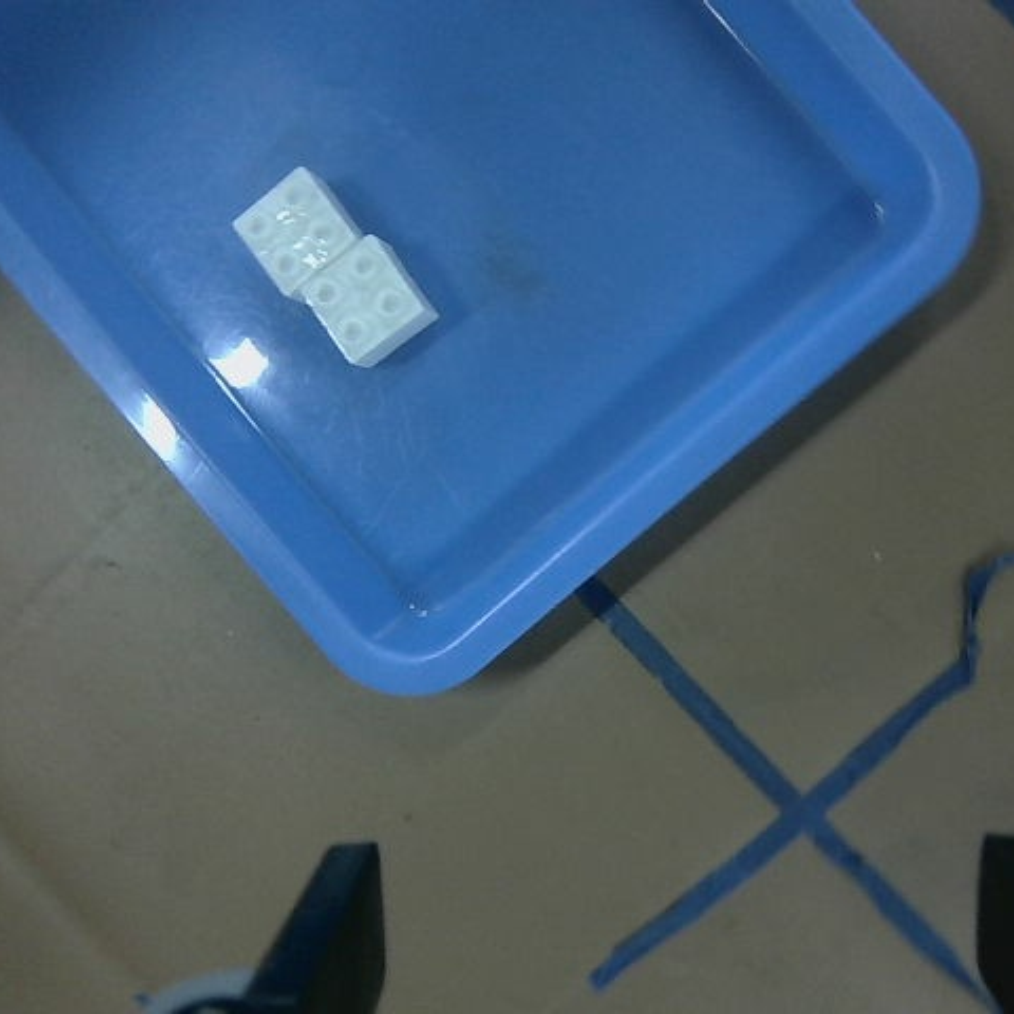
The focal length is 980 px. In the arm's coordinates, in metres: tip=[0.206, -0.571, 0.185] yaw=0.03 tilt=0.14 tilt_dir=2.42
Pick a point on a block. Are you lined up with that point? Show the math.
Block: at (366, 296)
Where the gripper would land: (693, 672)
Offset right in the picture ≈ -0.107 m
Offset up in the picture ≈ 0.132 m
Picture right, in the arm's axes = (cos(yaw), sin(yaw)) = (cos(0.03), sin(0.03)) = (1.000, 0.030)
Picture up, in the arm's axes = (-sin(yaw), cos(yaw)) = (-0.030, 1.000)
Move = offset right × picture right + offset up × picture up = -0.107 × (1.000, 0.030) + 0.132 × (-0.030, 1.000) = (-0.111, 0.129) m
Target = tip + move = (0.206, -0.571) + (-0.111, 0.129) = (0.095, -0.442) m
Length of the move = √((-0.111)² + 0.129²) = 0.170 m
Lined up (within 0.02 m)? 0.170 ≥ 0.02, so no
